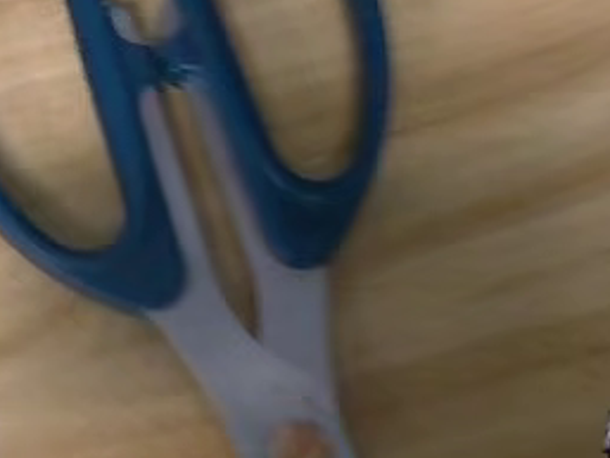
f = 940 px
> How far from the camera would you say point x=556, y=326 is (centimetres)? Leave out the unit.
16.6
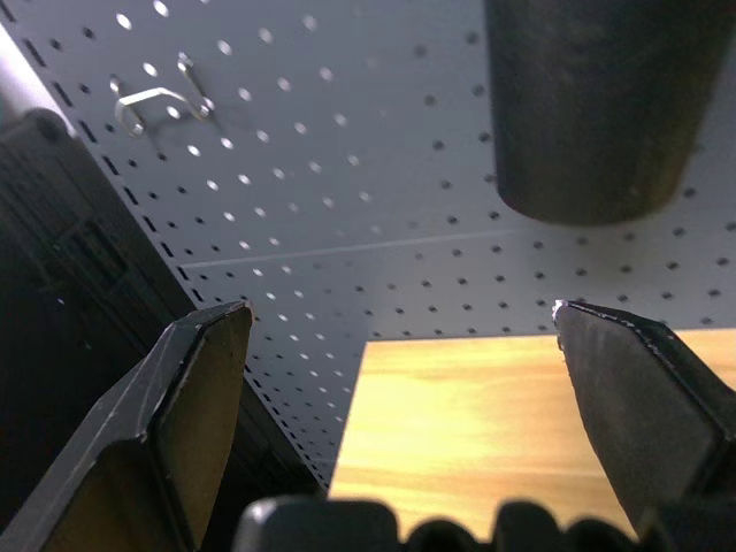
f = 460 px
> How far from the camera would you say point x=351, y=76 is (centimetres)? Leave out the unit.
24.9
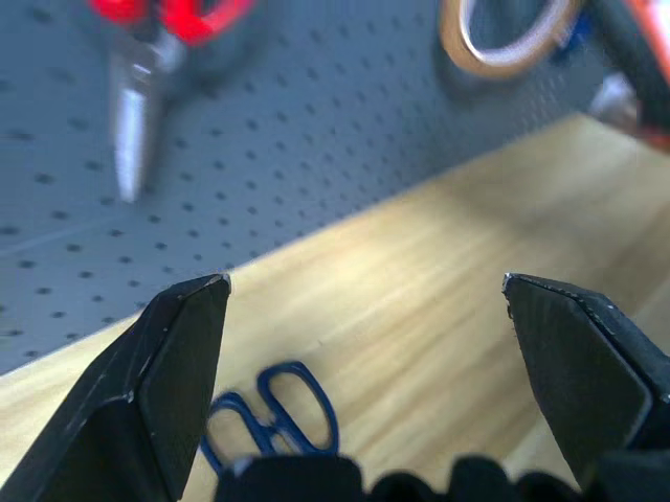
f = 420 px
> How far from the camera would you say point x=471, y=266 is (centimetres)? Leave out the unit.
38.4
